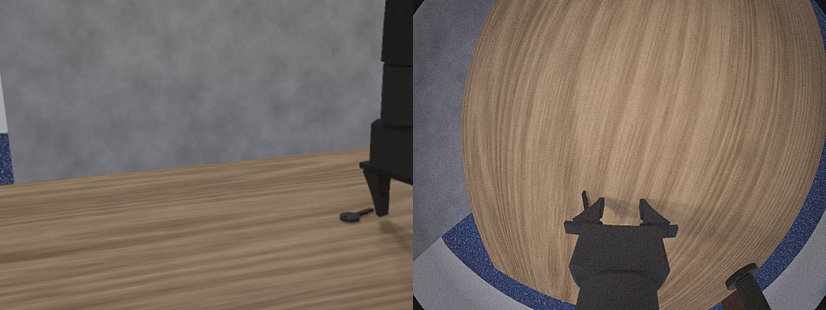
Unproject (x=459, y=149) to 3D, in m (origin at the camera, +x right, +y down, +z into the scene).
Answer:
(-0.546, -0.019, 0.327)

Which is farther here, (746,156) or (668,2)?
(746,156)

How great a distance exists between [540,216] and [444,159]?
0.459 metres

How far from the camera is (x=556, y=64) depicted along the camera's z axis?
13.4 cm

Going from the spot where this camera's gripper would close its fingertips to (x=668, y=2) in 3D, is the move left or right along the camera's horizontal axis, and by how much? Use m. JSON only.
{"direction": "right", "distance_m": 0.052}

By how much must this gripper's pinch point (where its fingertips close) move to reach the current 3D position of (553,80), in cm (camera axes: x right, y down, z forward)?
(-7.2, -12.9, -2.5)

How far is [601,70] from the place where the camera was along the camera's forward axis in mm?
134

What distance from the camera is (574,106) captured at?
14.5 cm

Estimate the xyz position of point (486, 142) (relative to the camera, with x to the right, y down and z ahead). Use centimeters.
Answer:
(-18.7, -1.8, 16.2)

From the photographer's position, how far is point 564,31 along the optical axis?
4.86 inches

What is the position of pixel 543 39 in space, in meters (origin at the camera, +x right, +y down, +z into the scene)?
(-0.086, -0.131, 0.126)

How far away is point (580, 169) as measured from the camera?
6.34 inches

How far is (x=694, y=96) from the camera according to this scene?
13.4 centimetres

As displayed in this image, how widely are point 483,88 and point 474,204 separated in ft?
0.733

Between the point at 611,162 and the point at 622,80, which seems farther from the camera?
the point at 611,162

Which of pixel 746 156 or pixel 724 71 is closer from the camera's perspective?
pixel 724 71

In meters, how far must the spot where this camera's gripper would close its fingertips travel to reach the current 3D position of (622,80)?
0.125

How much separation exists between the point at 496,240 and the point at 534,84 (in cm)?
31.9

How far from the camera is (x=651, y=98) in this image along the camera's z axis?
13.8cm

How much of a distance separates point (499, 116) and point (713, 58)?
26.0 cm

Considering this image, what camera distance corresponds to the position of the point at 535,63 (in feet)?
0.439

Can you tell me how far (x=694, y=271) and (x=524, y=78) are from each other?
0.389 meters

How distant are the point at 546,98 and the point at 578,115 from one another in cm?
4.2

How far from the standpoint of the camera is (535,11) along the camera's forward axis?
114 millimetres
